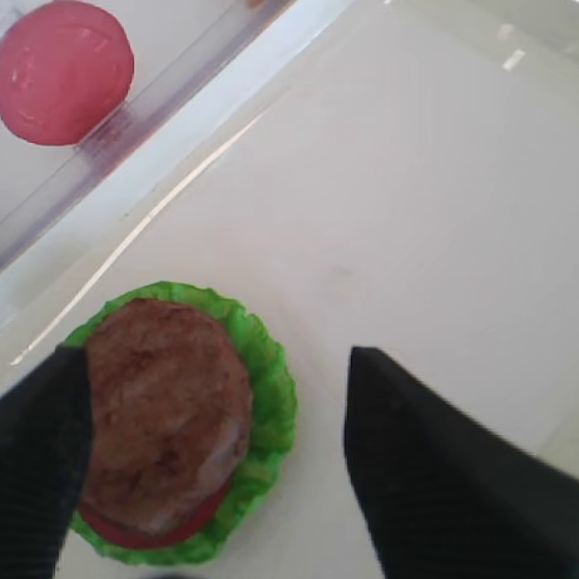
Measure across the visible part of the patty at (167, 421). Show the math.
Physical size: about 8.8 cm
Endpoints: (165, 533), (171, 303)
Size in the image = sqrt((171 - 165)^2 + (533 - 303)^2) = 230 px
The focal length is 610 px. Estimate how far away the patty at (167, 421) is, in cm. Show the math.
Distance = focal length * physical size / size in the image = 610 * 8.8 / 230 = 23.3 cm
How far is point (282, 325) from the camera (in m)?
0.287
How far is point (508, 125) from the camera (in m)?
0.285
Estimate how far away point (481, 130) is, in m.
0.288
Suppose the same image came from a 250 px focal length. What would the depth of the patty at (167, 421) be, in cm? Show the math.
Distance = focal length * physical size / size in the image = 250 * 8.8 / 230 = 9.6 cm
